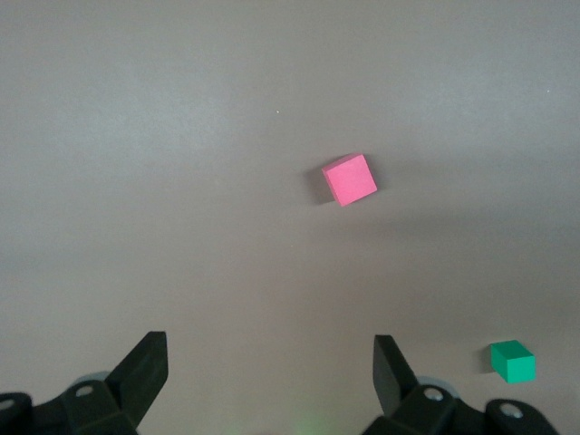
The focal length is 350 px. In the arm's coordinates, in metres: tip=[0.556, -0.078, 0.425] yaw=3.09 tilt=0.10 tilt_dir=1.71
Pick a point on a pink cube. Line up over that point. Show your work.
Pink cube: at (349, 178)
Going straight down, the gripper lands at: (281, 211)
Gap right in the image ≈ 0.101 m
Gap up in the image ≈ 0.057 m
Image right, in the arm's axes = (cos(yaw), sin(yaw)) = (cos(3.09), sin(3.09)) = (-0.999, 0.052)
Image up, in the arm's axes = (-sin(yaw), cos(yaw)) = (-0.052, -0.999)
Move = gap right × image right + gap up × image up = 0.101 × (-0.999, 0.052) + 0.057 × (-0.052, -0.999) = (-0.104, -0.052) m
New position = tip + move = (0.556, -0.078) + (-0.104, -0.052) = (0.452, -0.130) m
Length of the move = √((-0.104)² + (-0.052)²) = 0.116 m
Lined up already (within 0.02 m)? 0.116 ≥ 0.02, so no
